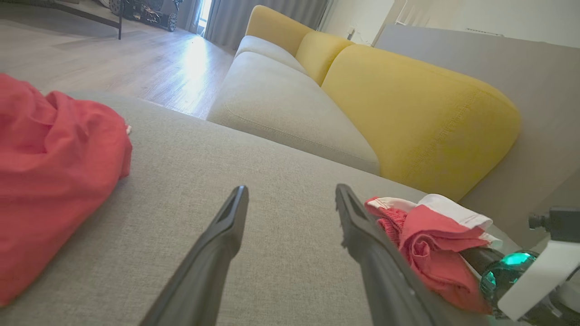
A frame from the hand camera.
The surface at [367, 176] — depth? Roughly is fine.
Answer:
48 centimetres.
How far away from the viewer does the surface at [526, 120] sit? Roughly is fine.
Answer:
69 centimetres.
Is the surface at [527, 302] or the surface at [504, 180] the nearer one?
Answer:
The surface at [527, 302].
